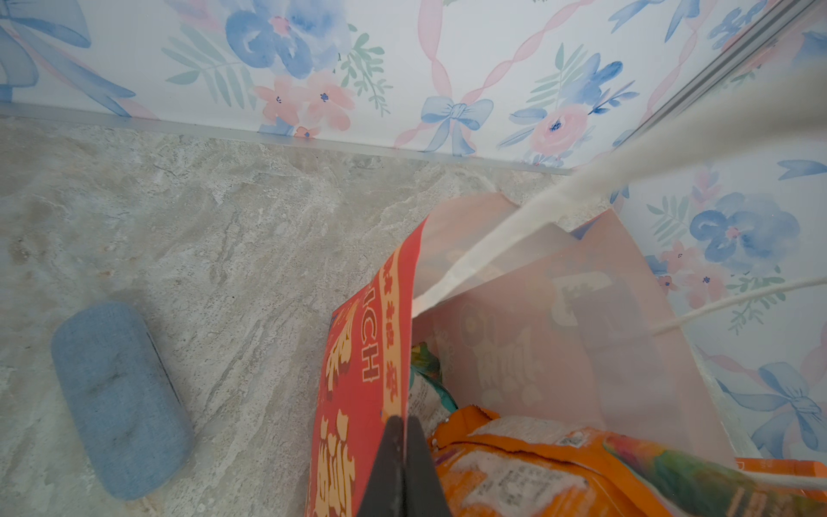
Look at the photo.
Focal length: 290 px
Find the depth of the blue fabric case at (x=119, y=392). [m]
0.24

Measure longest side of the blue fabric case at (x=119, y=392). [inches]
6

